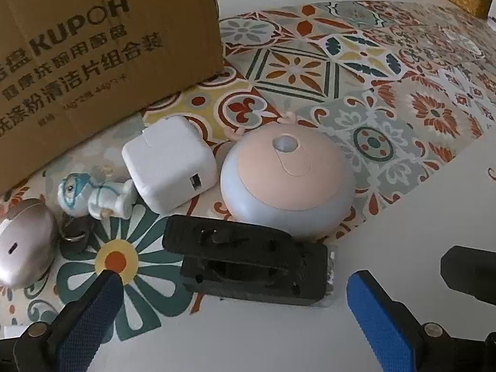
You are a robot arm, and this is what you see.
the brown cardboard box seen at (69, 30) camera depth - 11.9cm
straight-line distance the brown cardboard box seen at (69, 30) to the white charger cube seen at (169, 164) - 10.6cm
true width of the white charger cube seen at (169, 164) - 4.3cm
